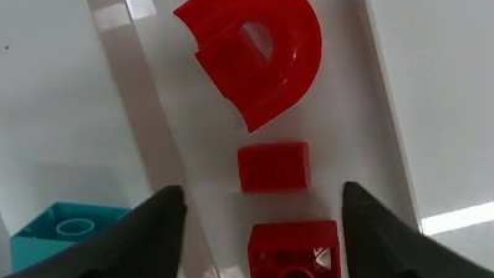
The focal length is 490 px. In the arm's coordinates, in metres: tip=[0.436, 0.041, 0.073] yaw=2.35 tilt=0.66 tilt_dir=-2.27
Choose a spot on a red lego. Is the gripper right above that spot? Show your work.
Red lego: at (295, 261)
Where the gripper would land: (271, 166)
Offset right in the image: about 0.009 m
Offset up in the image: about -0.031 m
Image right, in the arm's axes = (cos(yaw), sin(yaw)) = (cos(2.35), sin(2.35)) = (-0.703, 0.711)
Image up, in the arm's axes = (-sin(yaw), cos(yaw)) = (-0.711, -0.703)
Move = offset right * image right + offset up * image up = 0.009 * (-0.703, 0.711) + (-0.031) * (-0.711, -0.703) = (0.016, 0.028) m
Goal = tip + move = (0.436, 0.041) + (0.016, 0.028) = (0.452, 0.069) m
Length of the move = sqrt(0.016^2 + 0.028^2) = 0.032 m
Lined up (within 0.02 m)? 0.032 >= 0.02, so no
